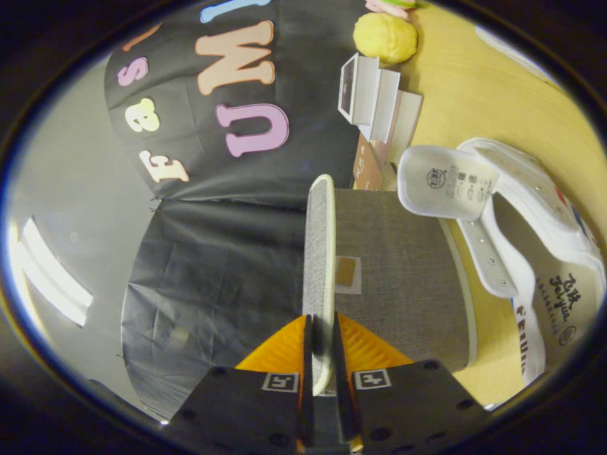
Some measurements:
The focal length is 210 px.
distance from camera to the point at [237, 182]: 106.8 centimetres
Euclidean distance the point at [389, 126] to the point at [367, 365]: 38.6 centimetres
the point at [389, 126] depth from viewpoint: 30.6 centimetres
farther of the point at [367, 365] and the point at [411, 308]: The point at [411, 308]
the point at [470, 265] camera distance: 16.3 centimetres
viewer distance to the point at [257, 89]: 62.0 centimetres
